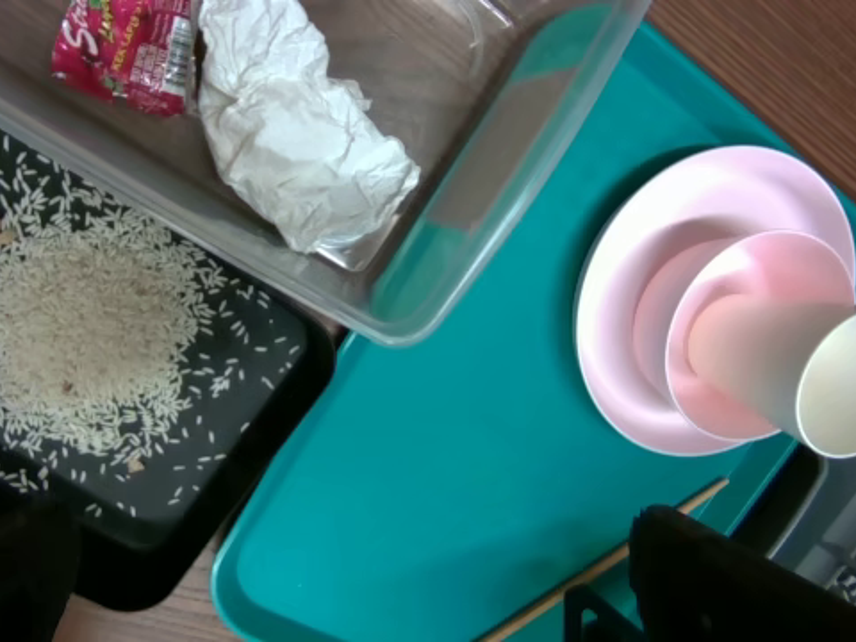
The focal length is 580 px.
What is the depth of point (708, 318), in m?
0.338
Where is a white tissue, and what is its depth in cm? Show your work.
Position in the image: (325, 175)
Opposite edges: (218, 166), (337, 80)
Apparent size = √((337 - 218)² + (166 - 80)²) = 147 px
True size ≈ 6.5 cm
Depth = focal length · true size / apparent size = 580 · 6.5 / 147 = 25.6 cm
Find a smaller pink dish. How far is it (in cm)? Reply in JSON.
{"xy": [780, 266], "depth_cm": 33.2}
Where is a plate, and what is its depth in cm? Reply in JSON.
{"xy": [740, 189], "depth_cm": 32.9}
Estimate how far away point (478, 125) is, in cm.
30.4
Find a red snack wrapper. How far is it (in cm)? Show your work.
Position in the image: (123, 47)
Opposite edges: (54, 57), (191, 57)
Apparent size = 191 - 54 = 137 px
True size ≈ 5.8 cm
Depth = focal length · true size / apparent size = 580 · 5.8 / 137 = 24.6 cm
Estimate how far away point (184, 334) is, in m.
0.308
